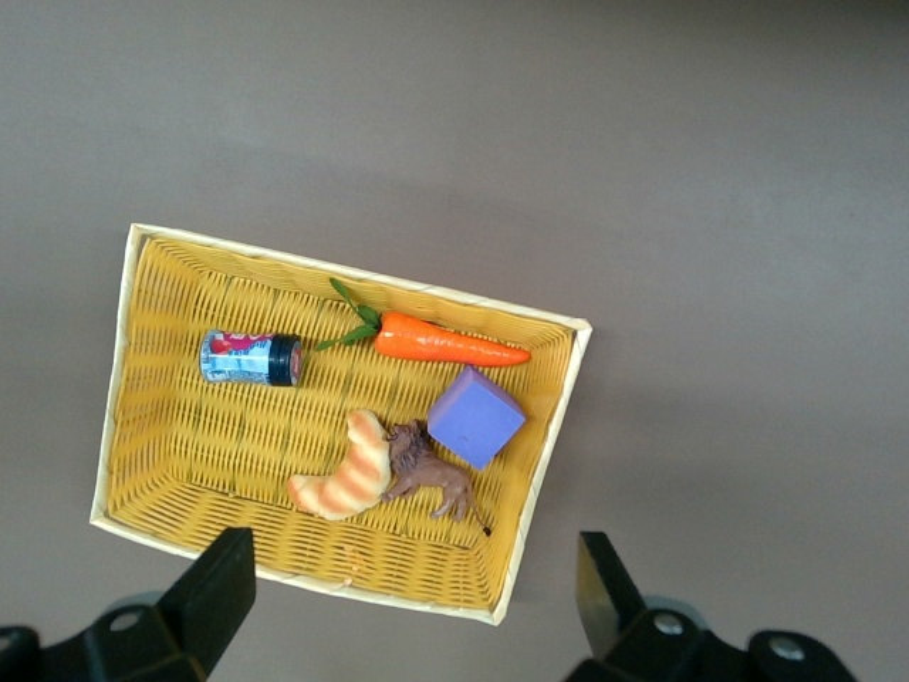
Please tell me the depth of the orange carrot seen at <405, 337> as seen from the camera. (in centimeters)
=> 48.7 centimeters
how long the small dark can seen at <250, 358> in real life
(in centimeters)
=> 8.4 centimeters
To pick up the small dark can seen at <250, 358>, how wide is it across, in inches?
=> 1.6 inches
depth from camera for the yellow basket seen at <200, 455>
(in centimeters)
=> 53.6 centimeters
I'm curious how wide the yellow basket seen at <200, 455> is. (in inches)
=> 14.8 inches
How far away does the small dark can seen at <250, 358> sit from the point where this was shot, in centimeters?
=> 47.2 centimeters
